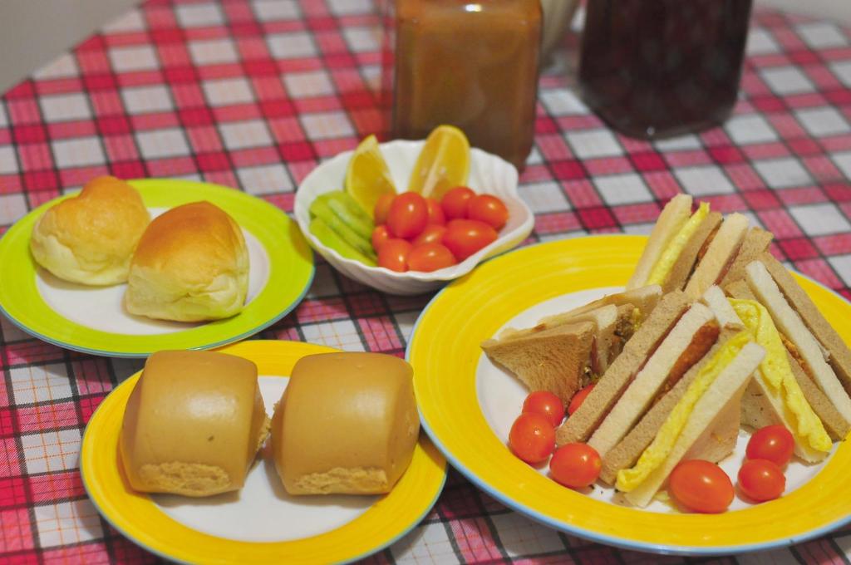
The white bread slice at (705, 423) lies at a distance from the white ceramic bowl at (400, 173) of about 302 mm.
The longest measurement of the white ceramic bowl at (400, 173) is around 140 mm.
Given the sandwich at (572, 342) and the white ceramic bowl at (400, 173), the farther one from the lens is the white ceramic bowl.
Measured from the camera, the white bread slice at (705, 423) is 772 mm away.
